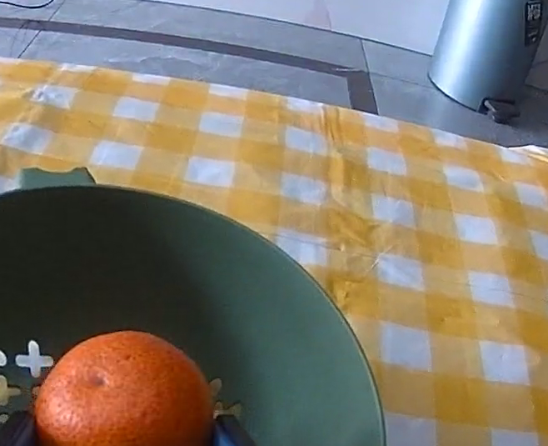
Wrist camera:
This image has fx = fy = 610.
**Question:** Depth-wise, the spot at pixel (33, 278) or the spot at pixel (457, 113): which comes first?
**Answer:** spot at pixel (33, 278)

**Question:** Compute the depth of the spot at pixel (502, 94) in camera coordinates. I need it in meters. Just the number.
**Answer:** 1.476

**Question:** Is the distance from the camera to the spot at pixel (241, 241) smaller than the distance from the camera to the spot at pixel (117, 80)? Write 1 for yes and 0 for no.
**Answer:** 1

**Question:** Does the spot at pixel (540, 350) appear deeper in the image than the spot at pixel (407, 37)? Write 1 for yes and 0 for no.
**Answer:** 0

**Question:** how far is the spot at pixel (540, 350) from the spot at pixel (117, 80) in real life
I need it in meters. Just the number.
**Answer:** 0.360

**Question:** Report the point-to-point distance between the spot at pixel (502, 94) and the spot at pixel (457, 113). I need it in meters. Just the number.
**Answer:** 0.139

